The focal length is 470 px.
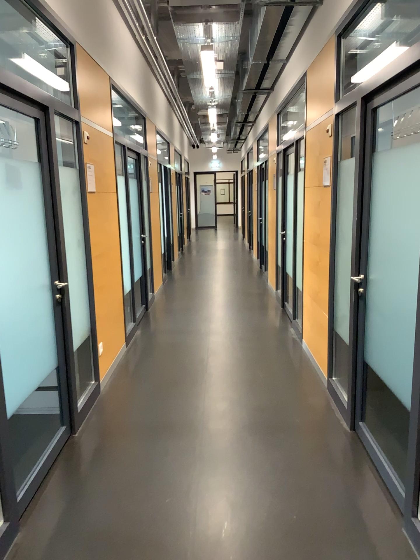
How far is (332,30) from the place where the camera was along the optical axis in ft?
11.3

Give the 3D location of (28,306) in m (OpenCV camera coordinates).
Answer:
(-0.96, 0.17, 2.46)

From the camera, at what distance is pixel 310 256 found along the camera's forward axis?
4176 mm

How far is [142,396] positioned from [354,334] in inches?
66.3

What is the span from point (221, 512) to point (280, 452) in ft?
2.07

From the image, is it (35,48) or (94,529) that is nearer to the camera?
(94,529)

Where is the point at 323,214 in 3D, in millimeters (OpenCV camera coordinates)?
(966, -501, 3926)

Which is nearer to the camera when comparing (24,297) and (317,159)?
(24,297)

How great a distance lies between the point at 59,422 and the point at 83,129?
2058 mm

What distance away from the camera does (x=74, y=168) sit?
10.8 ft

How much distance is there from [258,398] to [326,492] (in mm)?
1150

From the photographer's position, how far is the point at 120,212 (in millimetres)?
4520

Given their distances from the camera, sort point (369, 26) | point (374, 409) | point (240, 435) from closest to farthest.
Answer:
point (240, 435), point (374, 409), point (369, 26)

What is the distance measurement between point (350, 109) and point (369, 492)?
6.94 ft

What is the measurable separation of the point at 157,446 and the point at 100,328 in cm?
145

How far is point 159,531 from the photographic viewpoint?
2154mm

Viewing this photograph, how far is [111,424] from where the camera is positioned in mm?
3170

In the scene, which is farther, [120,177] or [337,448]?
[120,177]

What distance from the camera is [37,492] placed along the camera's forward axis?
2455mm

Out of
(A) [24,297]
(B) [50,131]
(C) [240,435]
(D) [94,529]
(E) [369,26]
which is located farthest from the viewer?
(E) [369,26]

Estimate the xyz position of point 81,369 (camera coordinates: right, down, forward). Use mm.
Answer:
(-973, 727, 3537)

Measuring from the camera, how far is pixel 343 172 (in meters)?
2.81

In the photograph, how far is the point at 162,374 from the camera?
402cm
